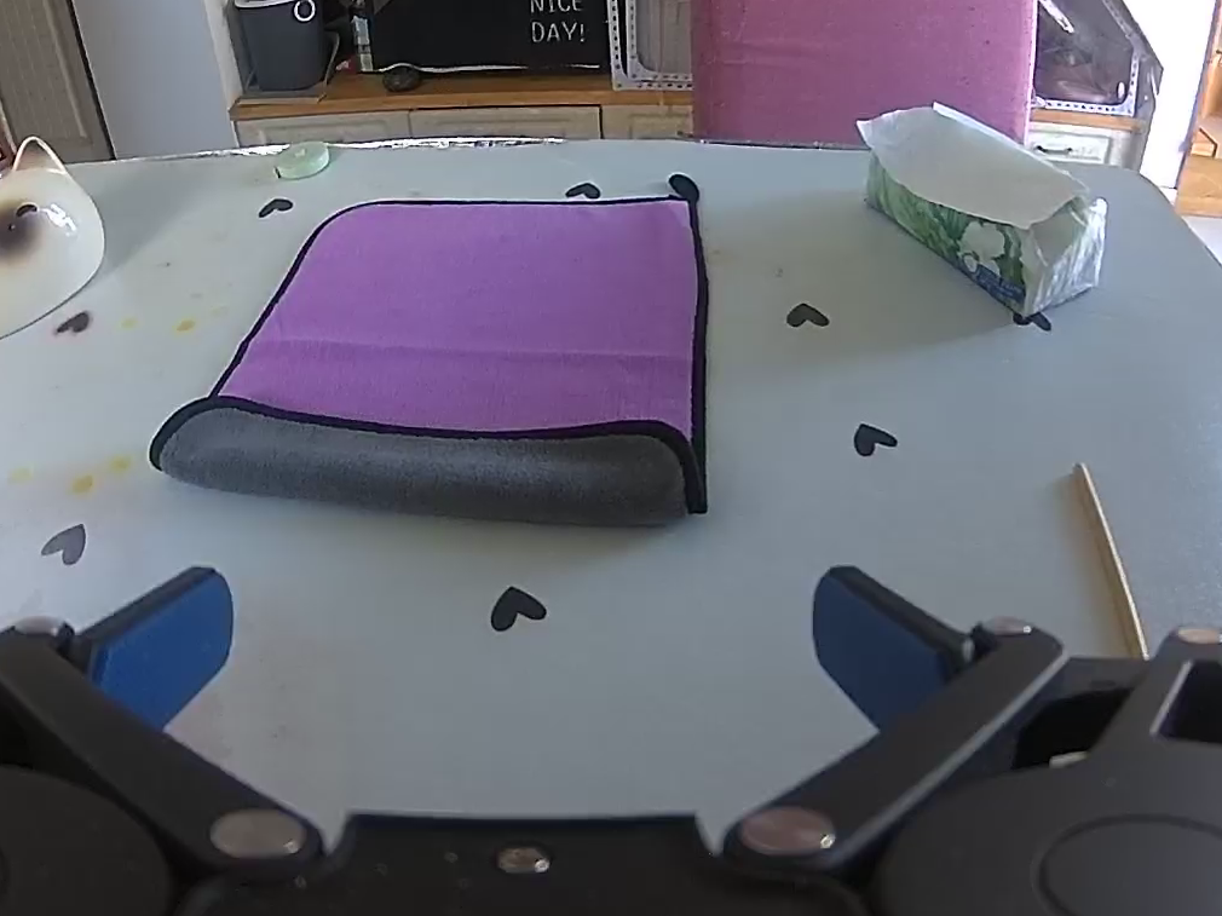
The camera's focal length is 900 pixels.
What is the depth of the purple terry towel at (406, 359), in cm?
56.1
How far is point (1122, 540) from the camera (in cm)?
38.2
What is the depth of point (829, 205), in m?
0.660
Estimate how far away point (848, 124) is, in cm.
178.1
